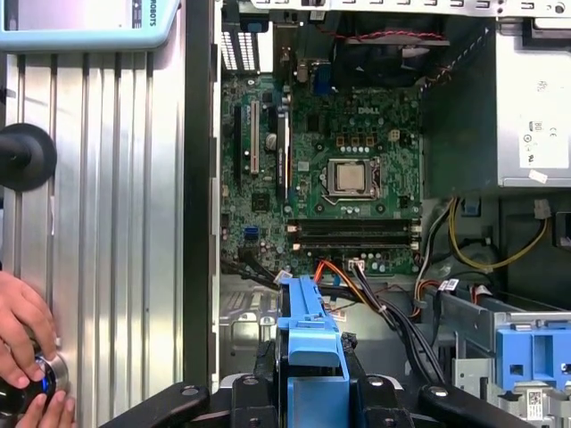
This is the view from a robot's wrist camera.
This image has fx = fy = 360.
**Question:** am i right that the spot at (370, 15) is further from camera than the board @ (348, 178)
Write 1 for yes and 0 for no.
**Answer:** 0

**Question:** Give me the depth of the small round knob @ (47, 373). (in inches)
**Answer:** 16.2

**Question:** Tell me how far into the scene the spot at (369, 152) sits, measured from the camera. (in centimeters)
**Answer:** 43.3

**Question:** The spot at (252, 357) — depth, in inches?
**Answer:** 17.2

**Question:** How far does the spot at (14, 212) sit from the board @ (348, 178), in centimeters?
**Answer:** 41.6

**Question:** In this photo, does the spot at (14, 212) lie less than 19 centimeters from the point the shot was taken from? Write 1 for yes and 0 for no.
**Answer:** 0

